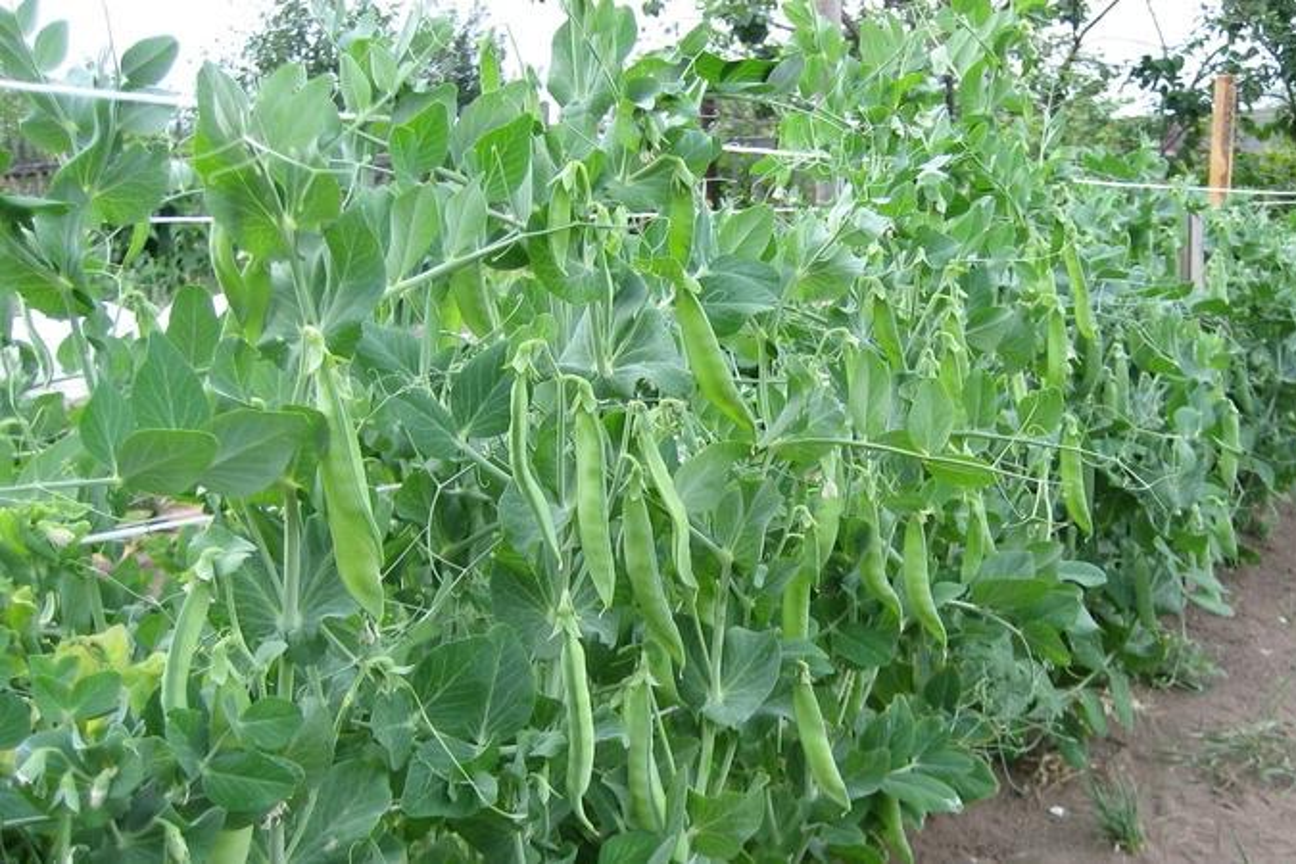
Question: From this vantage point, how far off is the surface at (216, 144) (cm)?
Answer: 86.6 centimeters

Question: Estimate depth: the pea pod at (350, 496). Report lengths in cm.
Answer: 87.5 centimeters

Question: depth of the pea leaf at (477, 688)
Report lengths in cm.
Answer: 96.5 centimeters

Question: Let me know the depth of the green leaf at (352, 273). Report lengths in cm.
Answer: 90.8 centimeters

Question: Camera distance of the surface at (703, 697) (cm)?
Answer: 114.9 centimeters

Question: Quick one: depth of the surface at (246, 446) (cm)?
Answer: 85.8 centimeters

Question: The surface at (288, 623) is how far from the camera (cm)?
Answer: 93.7 centimeters

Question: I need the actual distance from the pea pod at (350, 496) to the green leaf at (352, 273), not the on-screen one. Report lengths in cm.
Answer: 8.8 centimeters

